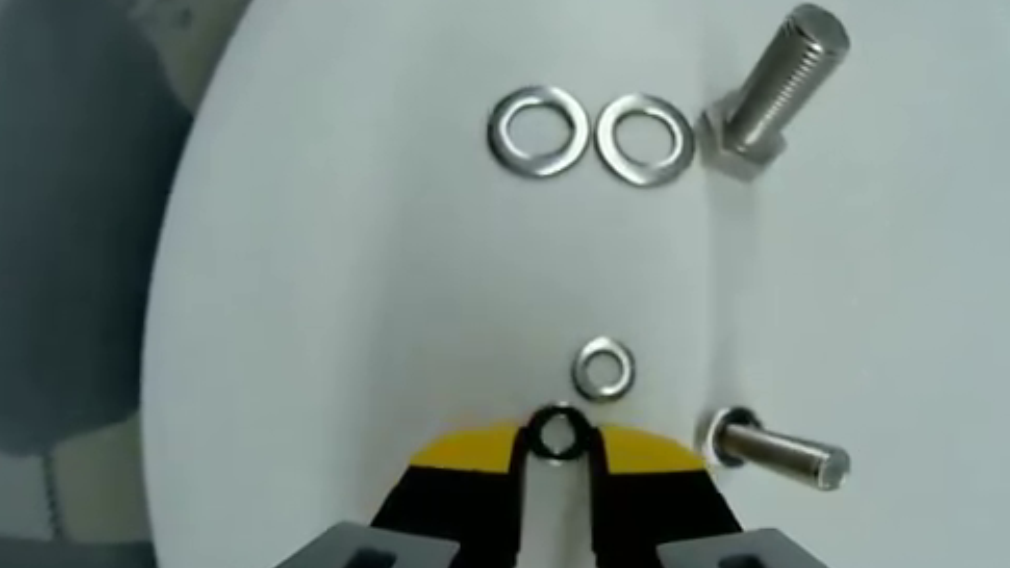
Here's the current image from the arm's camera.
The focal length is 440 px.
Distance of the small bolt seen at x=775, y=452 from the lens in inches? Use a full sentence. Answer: The range from the camera to the small bolt seen at x=775, y=452 is 3.2 inches.
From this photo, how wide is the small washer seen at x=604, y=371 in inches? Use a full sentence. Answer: The real width of the small washer seen at x=604, y=371 is roughly 0.7 inches.
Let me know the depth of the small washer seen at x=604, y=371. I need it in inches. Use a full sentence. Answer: The z-distance from the camera to the small washer seen at x=604, y=371 is 5.0 inches.
